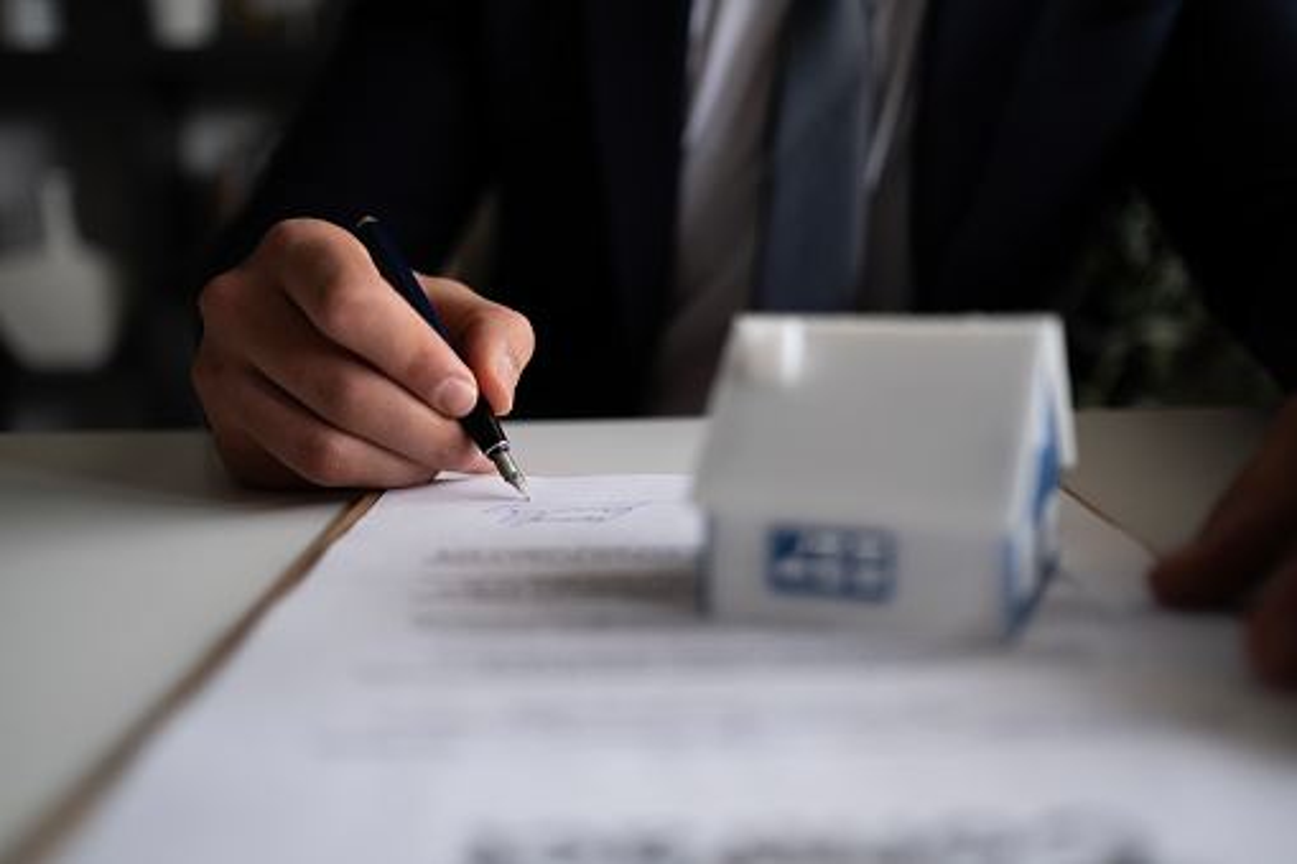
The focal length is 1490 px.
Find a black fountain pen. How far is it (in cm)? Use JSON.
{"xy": [426, 309], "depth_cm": 44.2}
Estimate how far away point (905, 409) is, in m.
0.327
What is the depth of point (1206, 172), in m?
0.653
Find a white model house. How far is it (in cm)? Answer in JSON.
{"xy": [885, 472], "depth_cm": 31.8}
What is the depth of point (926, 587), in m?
0.321
